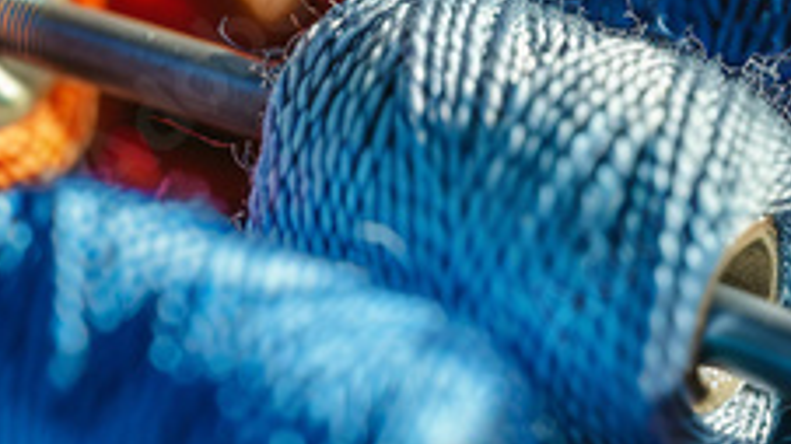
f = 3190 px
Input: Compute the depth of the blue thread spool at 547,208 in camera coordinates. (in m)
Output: approximately 0.29 metres
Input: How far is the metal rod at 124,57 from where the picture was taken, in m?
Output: approximately 0.31 metres
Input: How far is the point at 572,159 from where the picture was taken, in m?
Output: approximately 0.29 metres
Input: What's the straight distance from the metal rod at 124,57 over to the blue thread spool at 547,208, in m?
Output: approximately 0.05 metres
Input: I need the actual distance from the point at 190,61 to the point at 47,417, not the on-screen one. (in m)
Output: approximately 0.05 metres
